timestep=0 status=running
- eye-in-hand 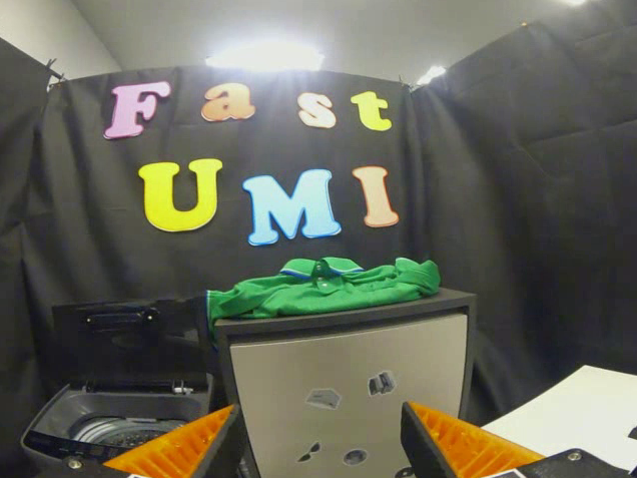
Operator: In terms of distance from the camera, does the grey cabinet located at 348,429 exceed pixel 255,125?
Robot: No
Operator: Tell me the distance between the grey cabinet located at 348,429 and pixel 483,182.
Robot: 1126 mm
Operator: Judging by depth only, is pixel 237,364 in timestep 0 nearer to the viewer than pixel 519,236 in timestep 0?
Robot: Yes
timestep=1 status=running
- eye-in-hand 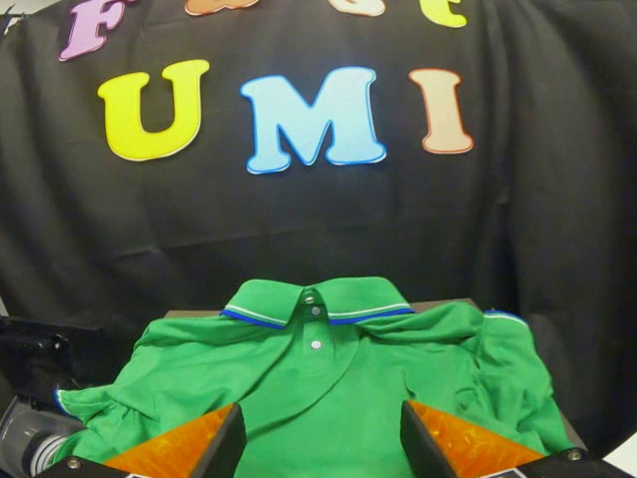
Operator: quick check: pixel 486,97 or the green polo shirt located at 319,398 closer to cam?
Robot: The green polo shirt located at 319,398
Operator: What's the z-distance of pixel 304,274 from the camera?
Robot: 916 mm
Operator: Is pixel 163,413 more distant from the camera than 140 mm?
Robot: Yes
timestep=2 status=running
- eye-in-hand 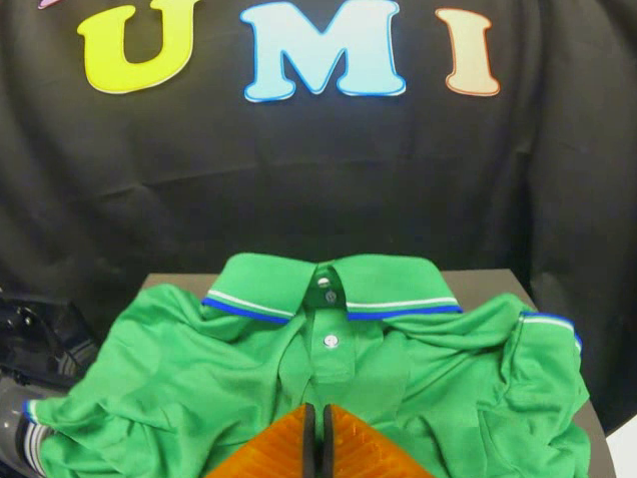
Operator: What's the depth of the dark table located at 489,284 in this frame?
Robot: 337 mm
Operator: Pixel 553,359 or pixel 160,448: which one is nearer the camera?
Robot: Pixel 160,448
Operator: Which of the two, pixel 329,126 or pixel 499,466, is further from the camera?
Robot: Pixel 329,126
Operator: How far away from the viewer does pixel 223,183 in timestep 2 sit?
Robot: 770 mm
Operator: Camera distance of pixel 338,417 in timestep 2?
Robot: 116 mm
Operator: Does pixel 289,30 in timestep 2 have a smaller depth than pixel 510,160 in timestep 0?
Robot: Yes
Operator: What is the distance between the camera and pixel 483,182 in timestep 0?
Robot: 1161 mm
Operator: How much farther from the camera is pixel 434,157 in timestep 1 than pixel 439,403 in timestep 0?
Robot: 408 mm
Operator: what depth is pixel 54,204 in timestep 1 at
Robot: 722 mm
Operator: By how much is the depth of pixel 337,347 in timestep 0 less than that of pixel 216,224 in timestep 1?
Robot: 439 mm
